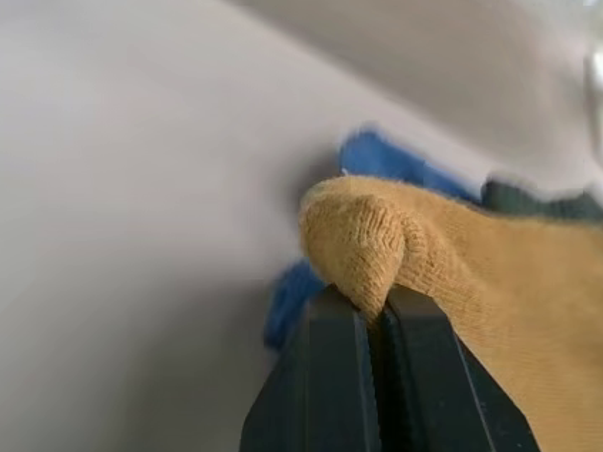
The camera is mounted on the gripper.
Operator: I need the actual distance from point (x=583, y=27) to point (x=330, y=226), not the on-screen one.
Robot: 221 mm.
Operator: I need the actual distance from point (x=2, y=445) to point (x=104, y=278), not the on-screen one.
Robot: 47 mm.
Operator: Which has the lower depth value, point (x=536, y=350) or point (x=2, y=445)?
Robot: Point (x=2, y=445).
Operator: Point (x=330, y=226) — depth?
Robot: 92 mm.
Operator: whats closer to the camera point (x=552, y=101) or point (x=441, y=141)
Robot: Point (x=441, y=141).
Operator: What distance is there between point (x=536, y=350) and point (x=441, y=141)?
Robot: 138 mm.
Operator: Report the depth value at point (x=104, y=278).
Robot: 143 mm.
Operator: the depth at point (x=583, y=27)?
Robot: 253 mm.
